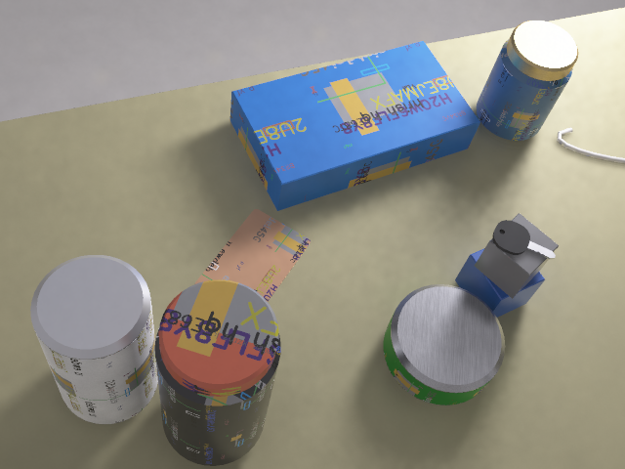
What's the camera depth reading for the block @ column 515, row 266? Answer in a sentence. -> The camera is separated from the block @ column 515, row 266 by 55.0 centimetres.
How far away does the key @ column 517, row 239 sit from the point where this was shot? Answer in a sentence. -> The key @ column 517, row 239 has a depth from the camera of 55.5 centimetres.
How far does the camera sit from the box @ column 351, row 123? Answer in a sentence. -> The estimated depth of the box @ column 351, row 123 from the camera is 64.8 centimetres.
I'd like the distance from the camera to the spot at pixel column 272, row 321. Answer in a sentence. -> The depth at the spot at pixel column 272, row 321 is 42.9 centimetres.
